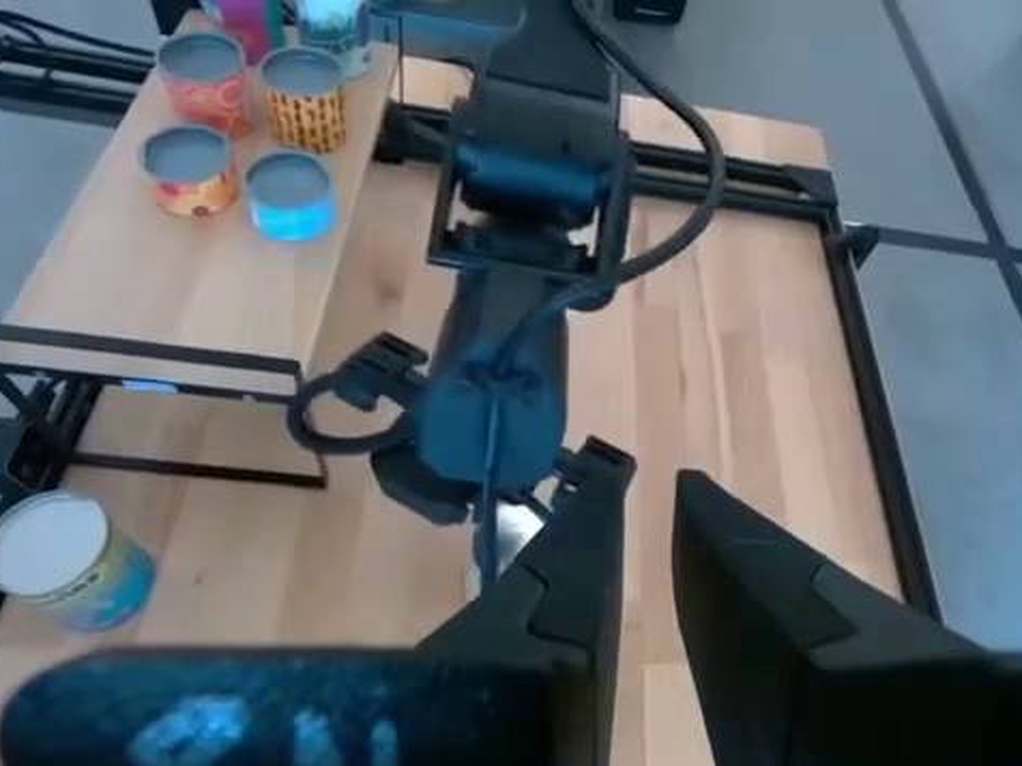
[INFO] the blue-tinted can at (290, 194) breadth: 5.7 cm
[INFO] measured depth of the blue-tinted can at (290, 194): 52.7 cm
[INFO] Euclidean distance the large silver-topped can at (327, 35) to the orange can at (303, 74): 7.4 cm
